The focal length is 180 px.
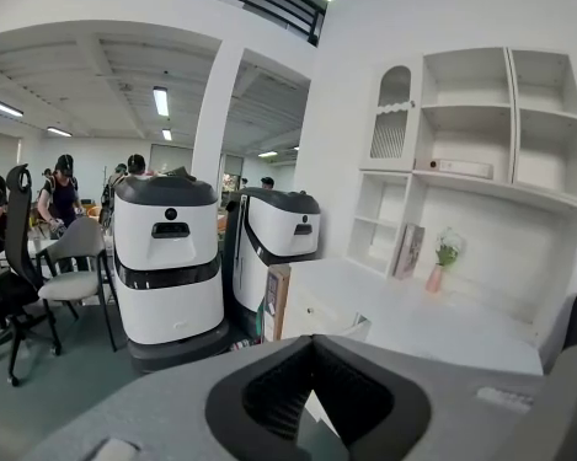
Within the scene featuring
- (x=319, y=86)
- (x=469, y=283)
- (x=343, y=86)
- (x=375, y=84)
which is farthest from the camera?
(x=319, y=86)

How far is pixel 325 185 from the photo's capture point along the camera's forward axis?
1.557 m

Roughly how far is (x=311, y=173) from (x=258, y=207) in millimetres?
757

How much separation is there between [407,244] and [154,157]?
6.512 metres

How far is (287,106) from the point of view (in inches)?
113.40

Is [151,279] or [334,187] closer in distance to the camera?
[151,279]

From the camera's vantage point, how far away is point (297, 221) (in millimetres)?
1226

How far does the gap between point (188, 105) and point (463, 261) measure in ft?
14.831

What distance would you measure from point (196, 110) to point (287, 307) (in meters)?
4.210

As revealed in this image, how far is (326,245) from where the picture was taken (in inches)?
60.34

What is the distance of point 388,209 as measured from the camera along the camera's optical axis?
1.056m

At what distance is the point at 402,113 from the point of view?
2.361 feet

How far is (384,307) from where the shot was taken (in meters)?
0.561

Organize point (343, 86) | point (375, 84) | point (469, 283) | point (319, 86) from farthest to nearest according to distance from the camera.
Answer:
point (319, 86), point (343, 86), point (375, 84), point (469, 283)

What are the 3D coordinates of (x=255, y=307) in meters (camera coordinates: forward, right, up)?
(1.225, -0.239, -0.532)

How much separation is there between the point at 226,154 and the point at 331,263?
5.818 metres

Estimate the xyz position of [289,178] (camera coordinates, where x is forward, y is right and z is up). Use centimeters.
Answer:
(553.0, 2.0, 155.5)

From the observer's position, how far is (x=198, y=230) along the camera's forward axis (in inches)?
35.26

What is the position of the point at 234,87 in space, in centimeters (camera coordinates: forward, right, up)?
(229.8, -81.3, 201.4)

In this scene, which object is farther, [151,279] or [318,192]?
[318,192]

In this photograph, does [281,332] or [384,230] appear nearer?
[281,332]

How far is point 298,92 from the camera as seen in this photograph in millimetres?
2364

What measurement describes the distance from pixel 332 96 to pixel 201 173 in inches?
53.03
